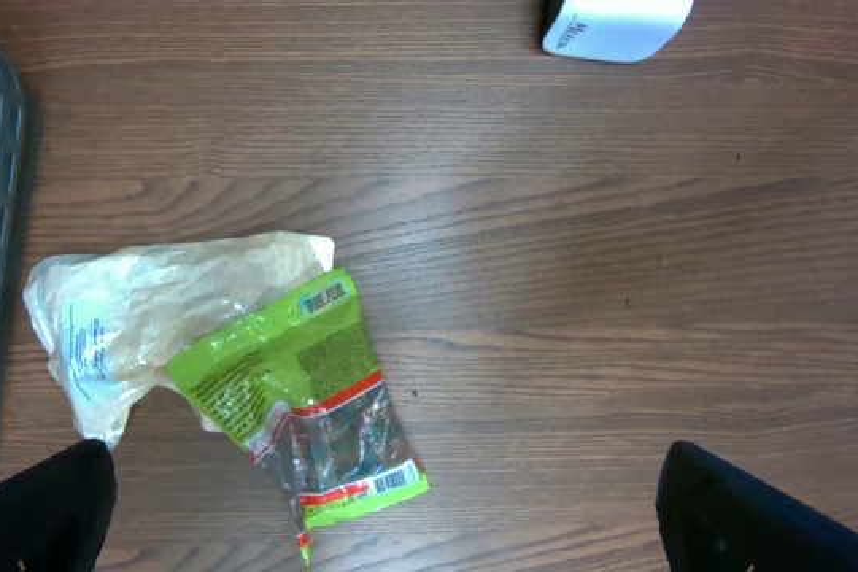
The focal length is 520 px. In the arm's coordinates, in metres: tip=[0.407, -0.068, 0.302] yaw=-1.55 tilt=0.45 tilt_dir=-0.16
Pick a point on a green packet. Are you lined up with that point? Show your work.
Green packet: at (278, 375)
Spot straight below the gripper: (342, 328)
Error right in the image: about -0.046 m
Error up in the image: about -0.033 m
Image right, in the arm's axes = (cos(yaw), sin(yaw)) = (cos(-1.55), sin(-1.55)) = (0.021, -1.000)
Image up, in the arm's axes = (-sin(yaw), cos(yaw)) = (1.000, 0.021)
Move = error right * image right + error up * image up = -0.046 * (0.021, -1.000) + (-0.033) * (1.000, 0.021) = (-0.034, 0.045) m
Target = tip + move = (0.407, -0.068) + (-0.034, 0.045) = (0.373, -0.023) m
Distance to move = sqrt((-0.034)^2 + 0.045^2) = 0.056 m
Lined up (within 0.02 m)? 0.056 >= 0.02, so no
